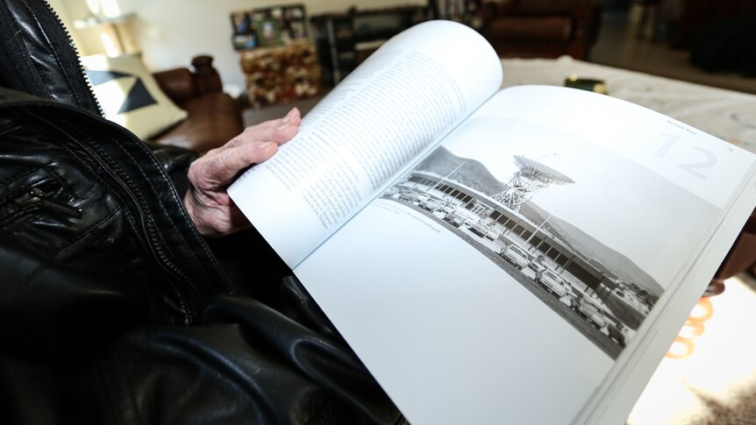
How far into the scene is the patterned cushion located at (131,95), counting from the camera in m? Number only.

1.24

